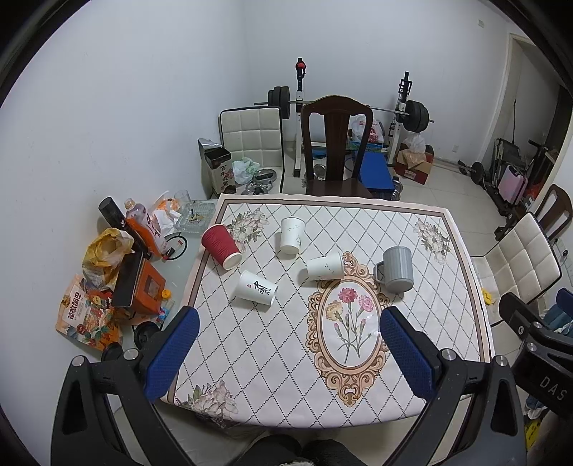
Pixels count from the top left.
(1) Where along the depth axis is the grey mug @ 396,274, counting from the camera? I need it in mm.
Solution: 490 mm
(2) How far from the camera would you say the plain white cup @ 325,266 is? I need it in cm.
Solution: 52.8 cm
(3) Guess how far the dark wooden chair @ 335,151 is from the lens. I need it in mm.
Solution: 1204 mm
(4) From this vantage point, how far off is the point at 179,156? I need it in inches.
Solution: 34.4 in
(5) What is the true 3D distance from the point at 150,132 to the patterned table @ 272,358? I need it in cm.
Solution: 86.2 cm
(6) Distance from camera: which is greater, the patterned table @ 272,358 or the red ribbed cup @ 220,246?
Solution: the red ribbed cup
